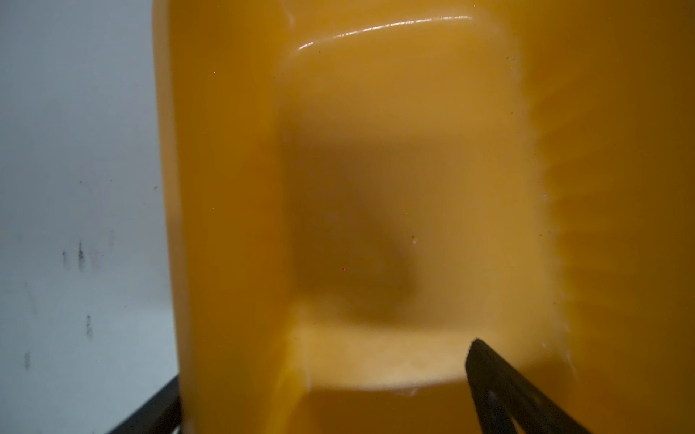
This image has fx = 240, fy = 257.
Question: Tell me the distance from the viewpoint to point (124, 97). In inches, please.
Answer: 5.7 in

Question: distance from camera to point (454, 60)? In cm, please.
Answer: 13.3 cm

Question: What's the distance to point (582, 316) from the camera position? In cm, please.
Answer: 12.0 cm

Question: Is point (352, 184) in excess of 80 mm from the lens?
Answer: yes

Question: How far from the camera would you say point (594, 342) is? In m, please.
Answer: 0.116 m

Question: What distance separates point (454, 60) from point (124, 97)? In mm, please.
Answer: 191 mm

